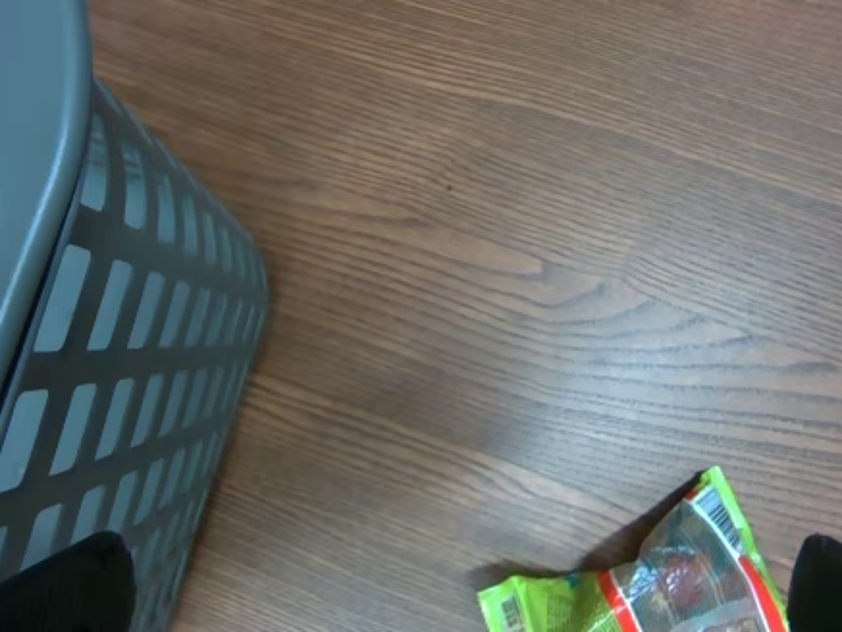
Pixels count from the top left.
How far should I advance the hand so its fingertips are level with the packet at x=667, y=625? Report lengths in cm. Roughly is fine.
Looks like 17 centimetres.

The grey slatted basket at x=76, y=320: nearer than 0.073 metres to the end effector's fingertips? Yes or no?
no

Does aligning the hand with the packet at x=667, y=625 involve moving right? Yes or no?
yes

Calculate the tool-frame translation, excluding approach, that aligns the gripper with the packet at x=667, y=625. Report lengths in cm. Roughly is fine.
You'd move 12 centimetres right and 21 centimetres down.

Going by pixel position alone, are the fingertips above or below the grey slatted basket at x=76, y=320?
The fingertips appear below the grey slatted basket at x=76, y=320 in the photo.

